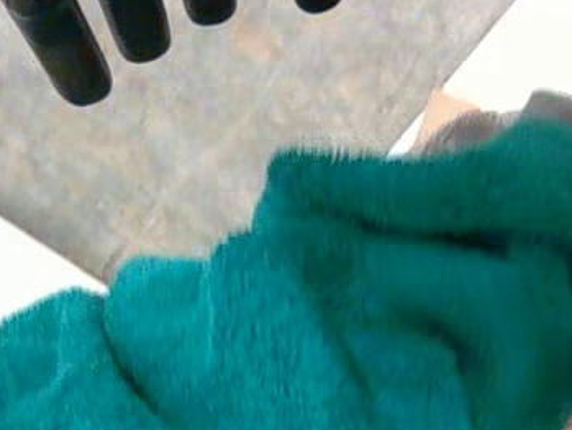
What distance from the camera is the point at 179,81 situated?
55.3 cm

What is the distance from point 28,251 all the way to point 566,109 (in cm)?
49.7

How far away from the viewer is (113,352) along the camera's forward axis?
233mm

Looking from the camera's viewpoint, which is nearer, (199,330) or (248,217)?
(199,330)

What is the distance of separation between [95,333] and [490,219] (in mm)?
150

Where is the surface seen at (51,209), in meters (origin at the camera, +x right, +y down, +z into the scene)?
(-0.208, -0.005, 0.585)

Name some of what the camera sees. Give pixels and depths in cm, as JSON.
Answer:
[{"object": "green cloth", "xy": [290, 416], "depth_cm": 17.1}]

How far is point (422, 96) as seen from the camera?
56.1 centimetres

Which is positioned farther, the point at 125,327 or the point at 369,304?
the point at 125,327

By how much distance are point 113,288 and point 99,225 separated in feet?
1.081

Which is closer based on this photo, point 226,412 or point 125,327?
point 226,412

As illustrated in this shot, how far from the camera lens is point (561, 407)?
16.9cm

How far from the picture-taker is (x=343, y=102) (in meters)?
0.562

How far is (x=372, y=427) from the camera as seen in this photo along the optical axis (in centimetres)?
17.0

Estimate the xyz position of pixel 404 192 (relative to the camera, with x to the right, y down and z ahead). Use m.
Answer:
(0.032, -0.006, 0.173)

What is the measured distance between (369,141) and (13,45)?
1.011 ft

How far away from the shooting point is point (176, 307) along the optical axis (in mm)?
229

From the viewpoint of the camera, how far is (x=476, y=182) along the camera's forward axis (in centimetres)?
16.6
